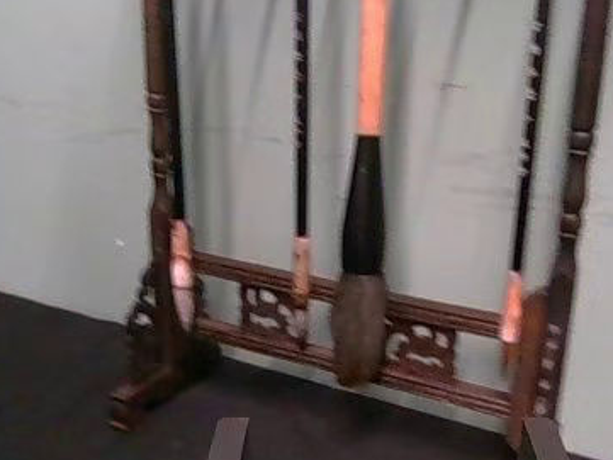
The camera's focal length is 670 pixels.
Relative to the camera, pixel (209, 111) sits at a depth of 47 cm.
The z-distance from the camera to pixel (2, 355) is 53 cm.
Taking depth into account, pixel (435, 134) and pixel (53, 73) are 32 cm apart.
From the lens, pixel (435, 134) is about 39 cm away.
